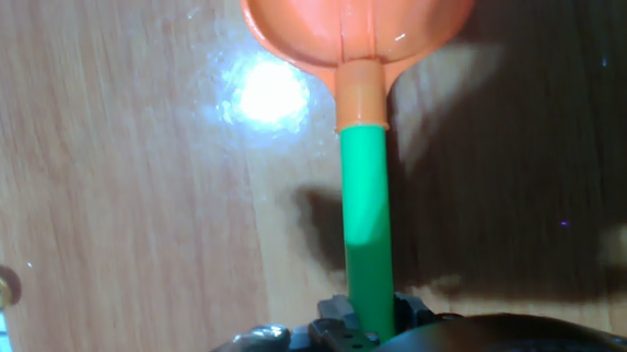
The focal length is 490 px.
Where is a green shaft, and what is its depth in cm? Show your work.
Location: (362, 138)
Opposite edges: (345, 235), (390, 233)
Size in the image = √((390 − 345)² + (235 − 233)²) = 45 px
Real size ≈ 1.6 cm
Distance = focal length × real size / size in the image = 490 × 1.6 / 45 = 17.4 cm
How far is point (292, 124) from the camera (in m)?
0.26
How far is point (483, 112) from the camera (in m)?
0.24
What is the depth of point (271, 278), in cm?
27.8
